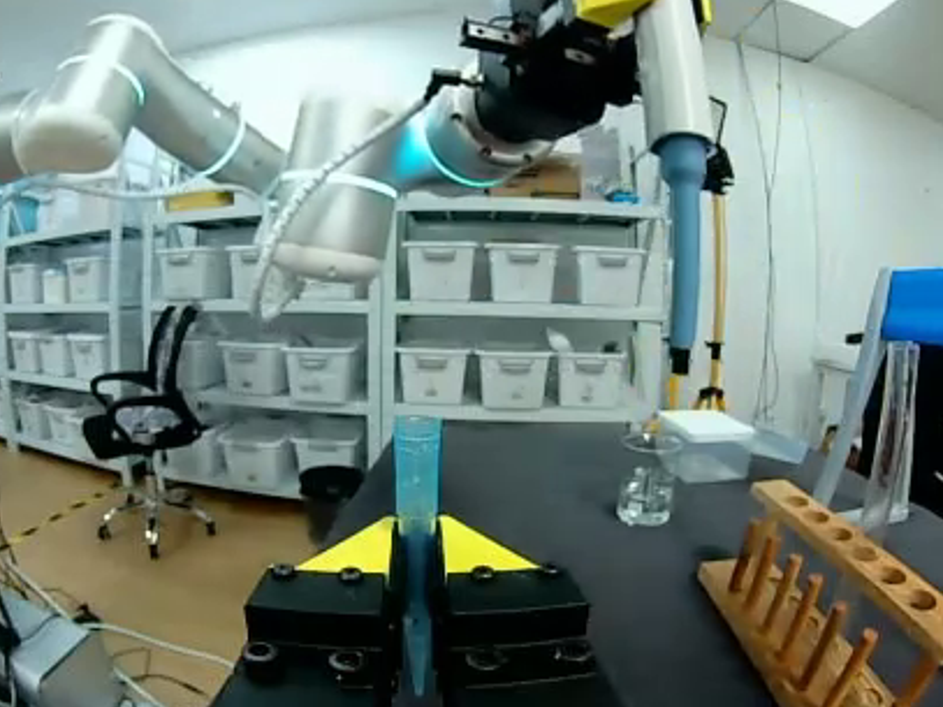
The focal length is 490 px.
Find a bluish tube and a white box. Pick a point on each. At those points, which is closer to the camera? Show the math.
Bluish tube: at (680, 151), depth ≈ 15.0 cm
White box: at (520, 265), depth ≈ 186.7 cm
Comparison: 15.0 < 186.7
Answer: bluish tube
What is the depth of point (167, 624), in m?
1.17
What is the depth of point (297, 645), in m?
0.07
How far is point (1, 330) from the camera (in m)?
2.29
